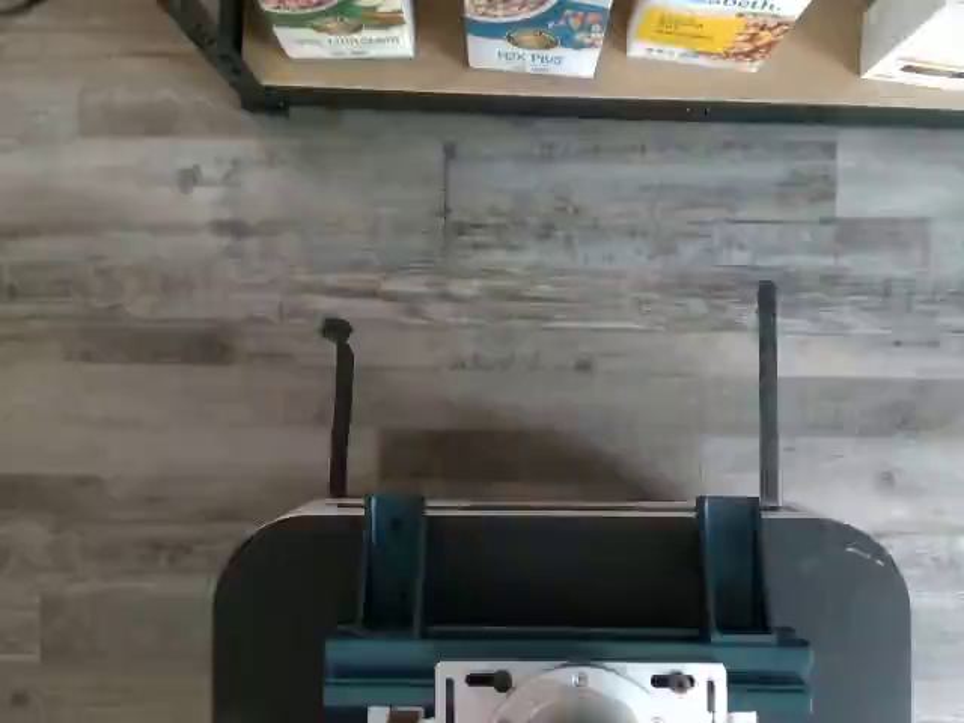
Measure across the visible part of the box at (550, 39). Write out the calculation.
True span ≈ 12.6 cm
Edge pixels: (466, 39), (603, 39)
Span in pixels = 603 - 466 = 137 px
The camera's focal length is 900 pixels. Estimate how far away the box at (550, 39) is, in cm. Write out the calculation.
Depth = focal length · true span / span in pixels = 900 · 12.6 / 137 = 82.8 cm
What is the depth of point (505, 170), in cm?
99.3
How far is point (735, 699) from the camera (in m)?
0.592
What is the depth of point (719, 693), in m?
0.583
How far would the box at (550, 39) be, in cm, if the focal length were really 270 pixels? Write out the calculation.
Depth = focal length · true span / span in pixels = 270 · 12.6 / 137 = 24.8 cm
